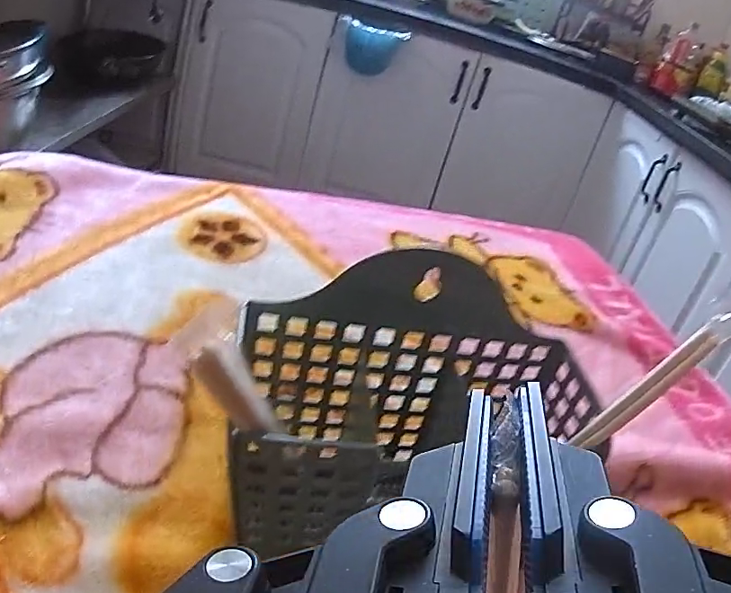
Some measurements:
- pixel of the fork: not in frame
- the point at <676, 502> z distance from camera: 36 centimeters
- wooden chopstick in view: true
